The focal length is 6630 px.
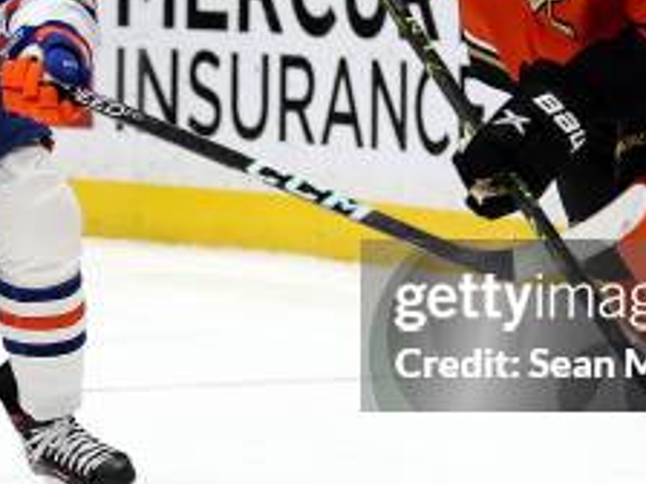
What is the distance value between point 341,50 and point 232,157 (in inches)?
214

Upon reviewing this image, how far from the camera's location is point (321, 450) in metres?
9.58

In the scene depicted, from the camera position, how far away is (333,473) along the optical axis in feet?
30.2

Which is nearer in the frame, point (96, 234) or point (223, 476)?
point (223, 476)

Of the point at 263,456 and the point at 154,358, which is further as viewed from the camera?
the point at 154,358

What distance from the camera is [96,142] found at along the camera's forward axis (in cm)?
1444

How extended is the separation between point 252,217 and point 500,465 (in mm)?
4551

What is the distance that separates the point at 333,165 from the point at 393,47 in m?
0.37

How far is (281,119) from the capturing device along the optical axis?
45.0 feet

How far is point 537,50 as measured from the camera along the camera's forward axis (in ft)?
27.6

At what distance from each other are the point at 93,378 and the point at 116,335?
0.90 meters

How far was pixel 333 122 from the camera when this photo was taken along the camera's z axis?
13.5 m

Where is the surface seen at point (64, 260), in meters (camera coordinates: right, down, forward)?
(-0.33, 0.02, 8.40)

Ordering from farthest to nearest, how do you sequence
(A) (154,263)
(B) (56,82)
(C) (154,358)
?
(A) (154,263), (C) (154,358), (B) (56,82)

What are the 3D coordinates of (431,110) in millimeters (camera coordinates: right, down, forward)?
(213, -259, 13082)

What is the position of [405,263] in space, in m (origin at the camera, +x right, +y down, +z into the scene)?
(0.15, 0.04, 12.02)

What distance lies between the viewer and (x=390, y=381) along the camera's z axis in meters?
10.3

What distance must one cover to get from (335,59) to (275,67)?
0.82 ft

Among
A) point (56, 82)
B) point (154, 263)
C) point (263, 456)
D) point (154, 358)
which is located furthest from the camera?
point (154, 263)

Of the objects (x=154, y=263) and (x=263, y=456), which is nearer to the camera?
(x=263, y=456)

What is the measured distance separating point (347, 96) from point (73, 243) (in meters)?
5.03

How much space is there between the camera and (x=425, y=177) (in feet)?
43.1

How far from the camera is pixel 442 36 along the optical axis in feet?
43.2
